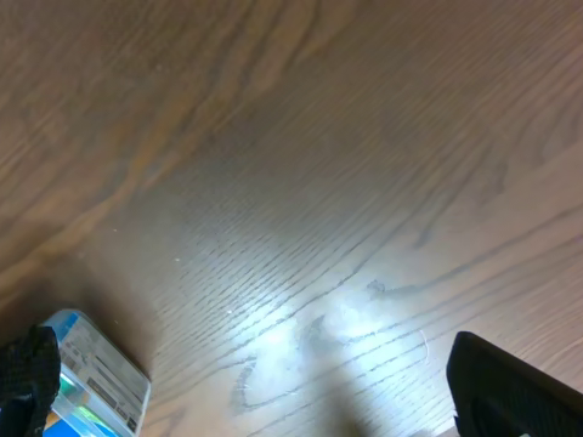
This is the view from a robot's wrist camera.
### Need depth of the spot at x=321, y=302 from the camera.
Around 0.347 m

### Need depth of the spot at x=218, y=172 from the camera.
Around 0.304 m

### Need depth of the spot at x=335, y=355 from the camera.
Around 0.365 m

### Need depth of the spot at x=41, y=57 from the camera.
Around 0.267 m

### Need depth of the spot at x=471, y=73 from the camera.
Around 0.301 m

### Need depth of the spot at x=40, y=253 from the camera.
Around 0.309 m

